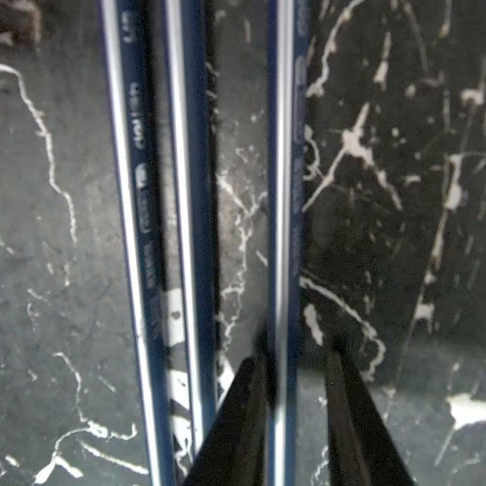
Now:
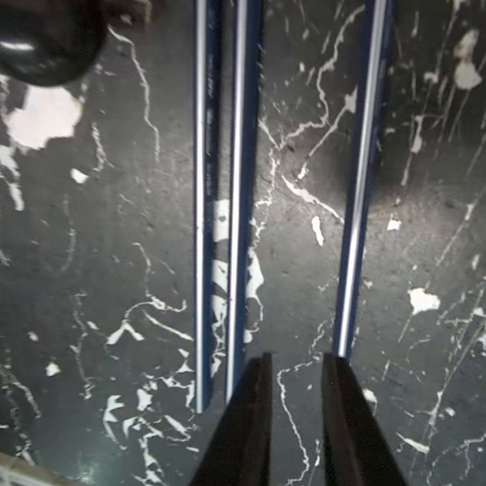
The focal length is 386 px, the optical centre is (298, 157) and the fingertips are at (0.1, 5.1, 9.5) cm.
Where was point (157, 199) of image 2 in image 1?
[80, 292]
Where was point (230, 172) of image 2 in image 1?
[179, 250]
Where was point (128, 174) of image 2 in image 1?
[36, 261]
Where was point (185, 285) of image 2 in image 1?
[132, 405]
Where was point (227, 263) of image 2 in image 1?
[186, 373]
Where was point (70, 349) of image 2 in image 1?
out of view
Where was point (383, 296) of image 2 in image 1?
[412, 407]
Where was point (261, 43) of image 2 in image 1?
[210, 61]
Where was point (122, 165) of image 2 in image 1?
[26, 249]
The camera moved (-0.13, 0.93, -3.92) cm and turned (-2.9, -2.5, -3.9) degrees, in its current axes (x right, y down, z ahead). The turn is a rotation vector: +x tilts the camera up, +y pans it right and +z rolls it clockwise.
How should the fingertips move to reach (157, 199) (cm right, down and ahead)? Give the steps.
Match in image 1: (80, 292)
Lens distortion: small
With the camera's turn undone = (80, 292) rotated by (2.9, 2.5, 3.9) degrees = (97, 254)
Disparity in x = 97 − 157 = -60 px
Pixels from centre = 97 − 298 = -201 px
Depth = (focal length × move right − pixels from centre × move ahead) / disparity = (386 × (-0.13) − (-201) × (-3.92)) / (-60) = (-50.18 − 787.92) / (-60) = -838.1 / (-60) = 14.0 cm
Right of the camera = (x − centre x) × depth / focal length = (157 − 298) × 14.0 / 386 = -5.1 cm
Down from the camera = (y − centre y) × depth / focal length = (199 − 157) × 14.0 / 386 = 1.5 cm
From the fingertips = (right, down, depth) − fingertips = (-5.1, 1.5, 14.0) − (0.1, 5.1, 9.5) = (-5.2, -3.6, 4.5) cm
If I closed now, would that point be between the fingertips? no
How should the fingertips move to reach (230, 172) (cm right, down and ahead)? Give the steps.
Match in image 1: (179, 250)
Lens distortion: small
With the camera's turn undone = (179, 250) rotated by (2.9, 2.5, 3.9) degrees = (193, 221)
Disparity in y = 221 − 172 = 49 px
Pixels from centre = 221 − 157 = 64 px
Depth = (focal length × move down − pixels from centre × move ahead) / disparity = (386 × 0.93 − 64 × (-3.92)) / 49 = (358.98 − (-250.88)) / 49 = 609.86 / 49 = 12.4 cm
Right of the camera = (x − centre x) × depth / focal length = (230 − 298) × 12.4 / 386 = -2.2 cm
Down from the camera = (y − centre y) × depth / focal length = (172 − 157) × 12.4 / 386 = 0.5 cm
From the fingertips = (right, down, depth) − fingertips = (-2.2, 0.5, 12.4) − (0.1, 5.1, 9.5) = (-2.3, -4.6, 2.9) cm
If I closed now, would that point be between the fingertips? no
